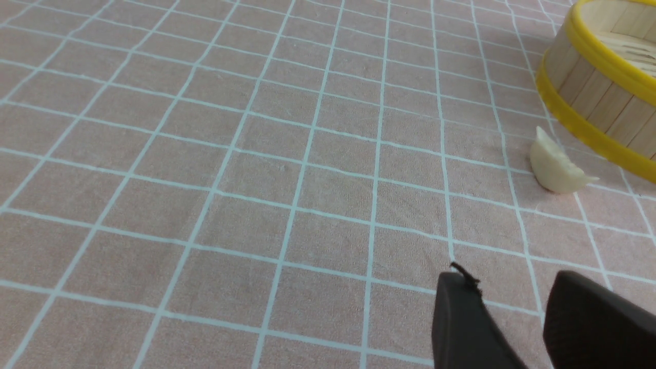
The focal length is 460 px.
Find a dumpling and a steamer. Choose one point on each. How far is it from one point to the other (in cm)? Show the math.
Dumpling: at (556, 166), depth ~ 32.7 cm
Steamer: at (600, 103), depth ~ 35.9 cm
Gap across the image ~ 7.0 cm
Depth gap = 35.9 - 32.7 = 3.2 cm
Distance = sqrt(gap across the image**2 + depth gap**2) = sqrt(7.0**2 + 3.2**2) = 7.7 cm
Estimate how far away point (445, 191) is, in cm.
31.4
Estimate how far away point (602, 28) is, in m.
0.47
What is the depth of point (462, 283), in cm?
10.7
